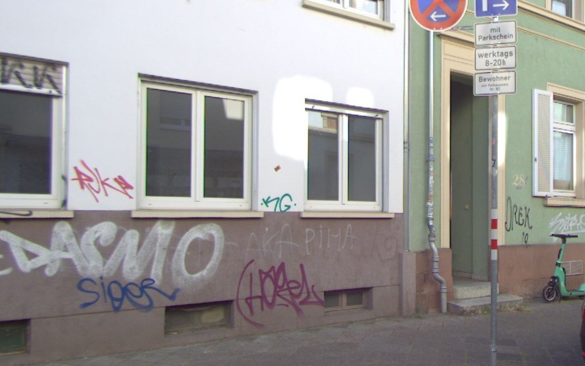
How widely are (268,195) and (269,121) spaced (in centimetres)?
88

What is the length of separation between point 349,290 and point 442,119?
2.91 meters

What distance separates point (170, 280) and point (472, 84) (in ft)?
12.5

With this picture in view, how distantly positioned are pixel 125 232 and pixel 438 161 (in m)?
4.54

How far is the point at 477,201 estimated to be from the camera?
8642mm

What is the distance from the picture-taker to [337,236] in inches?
272

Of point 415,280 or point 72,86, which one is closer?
point 72,86

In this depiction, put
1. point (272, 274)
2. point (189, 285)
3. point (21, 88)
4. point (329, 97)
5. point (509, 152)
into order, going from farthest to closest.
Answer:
1. point (509, 152)
2. point (329, 97)
3. point (272, 274)
4. point (189, 285)
5. point (21, 88)

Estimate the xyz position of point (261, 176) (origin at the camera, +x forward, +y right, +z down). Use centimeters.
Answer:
(645, -36, -8)

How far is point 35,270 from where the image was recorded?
17.6 feet

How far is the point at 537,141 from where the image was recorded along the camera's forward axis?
28.7 feet

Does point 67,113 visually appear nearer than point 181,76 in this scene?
Yes

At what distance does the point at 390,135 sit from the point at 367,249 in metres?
1.62

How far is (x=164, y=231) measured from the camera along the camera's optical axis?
5918 mm

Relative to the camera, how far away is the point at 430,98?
7.70 meters

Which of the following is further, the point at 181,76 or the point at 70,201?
the point at 181,76

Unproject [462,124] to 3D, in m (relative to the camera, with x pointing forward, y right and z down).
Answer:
(9.18, 3.15, -1.06)

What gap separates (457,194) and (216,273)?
201 inches

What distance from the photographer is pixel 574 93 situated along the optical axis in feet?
30.7

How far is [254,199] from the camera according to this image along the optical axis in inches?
252

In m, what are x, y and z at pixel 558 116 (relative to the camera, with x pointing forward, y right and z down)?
(9.53, 5.26, -1.28)

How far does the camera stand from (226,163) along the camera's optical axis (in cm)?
1075

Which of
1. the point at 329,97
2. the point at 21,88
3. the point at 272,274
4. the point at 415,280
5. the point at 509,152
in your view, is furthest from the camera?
the point at 509,152
